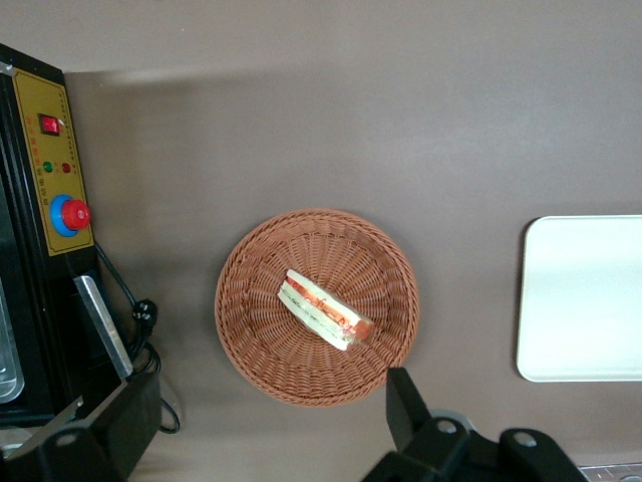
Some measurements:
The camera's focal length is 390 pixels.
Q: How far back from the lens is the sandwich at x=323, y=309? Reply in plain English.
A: The picture puts the sandwich at x=323, y=309 at a depth of 53.5 centimetres.
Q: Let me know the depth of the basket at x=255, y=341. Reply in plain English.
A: The basket at x=255, y=341 sits 60.3 centimetres from the camera.
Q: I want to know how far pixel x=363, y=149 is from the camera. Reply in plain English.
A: In this image, the depth of pixel x=363, y=149 is roughly 57.5 centimetres.
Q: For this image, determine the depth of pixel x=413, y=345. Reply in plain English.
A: From the viewpoint of this photo, pixel x=413, y=345 is 62.2 centimetres away.
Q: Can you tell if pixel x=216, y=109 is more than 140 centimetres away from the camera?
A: No.
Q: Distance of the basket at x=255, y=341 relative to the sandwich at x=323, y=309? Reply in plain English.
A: A straight line from the sandwich at x=323, y=309 to the basket at x=255, y=341 would be 14.0 centimetres long.
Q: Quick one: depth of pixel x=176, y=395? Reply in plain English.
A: The camera's distance to pixel x=176, y=395 comes out to 63.9 centimetres.
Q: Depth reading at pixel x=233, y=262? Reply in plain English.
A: The depth of pixel x=233, y=262 is 55.1 centimetres.
